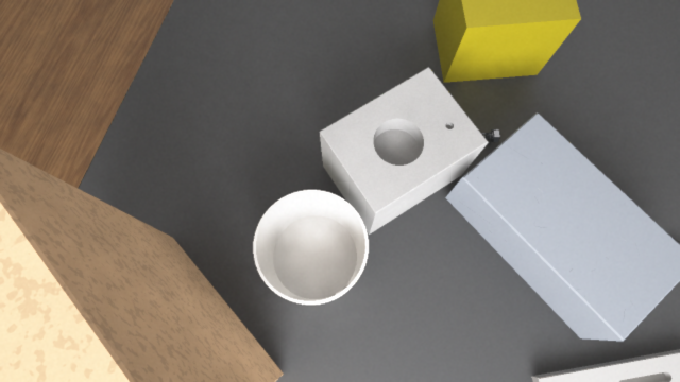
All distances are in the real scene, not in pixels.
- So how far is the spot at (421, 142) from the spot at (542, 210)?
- 74 mm
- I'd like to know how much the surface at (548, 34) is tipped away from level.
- 90 deg
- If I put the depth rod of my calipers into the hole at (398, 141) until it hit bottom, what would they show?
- 14 mm
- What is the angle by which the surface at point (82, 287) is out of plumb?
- 0 deg
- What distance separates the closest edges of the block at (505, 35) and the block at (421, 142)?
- 31 mm
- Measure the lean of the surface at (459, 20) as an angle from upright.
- 1 deg
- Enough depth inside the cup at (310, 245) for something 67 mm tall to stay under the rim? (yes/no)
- no
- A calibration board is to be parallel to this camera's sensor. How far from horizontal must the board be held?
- 16 deg
